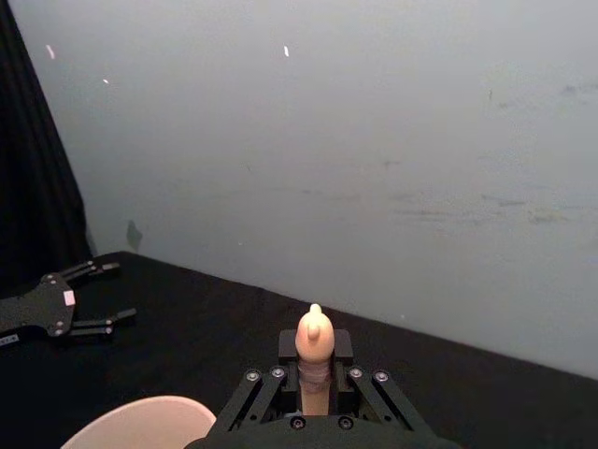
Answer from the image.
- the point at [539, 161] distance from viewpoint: 34.5 centimetres
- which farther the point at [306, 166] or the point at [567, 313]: The point at [306, 166]
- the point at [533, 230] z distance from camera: 36.7 centimetres
